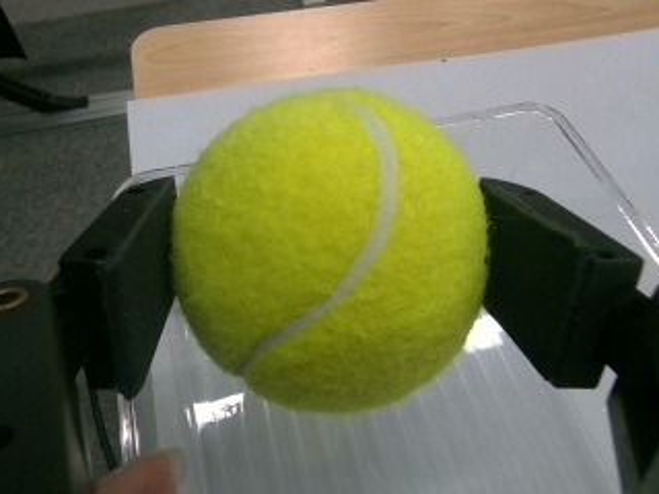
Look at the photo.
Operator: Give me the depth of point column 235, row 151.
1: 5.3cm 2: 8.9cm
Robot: 2
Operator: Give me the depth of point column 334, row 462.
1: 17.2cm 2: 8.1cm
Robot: 1
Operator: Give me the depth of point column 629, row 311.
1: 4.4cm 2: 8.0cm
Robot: 2
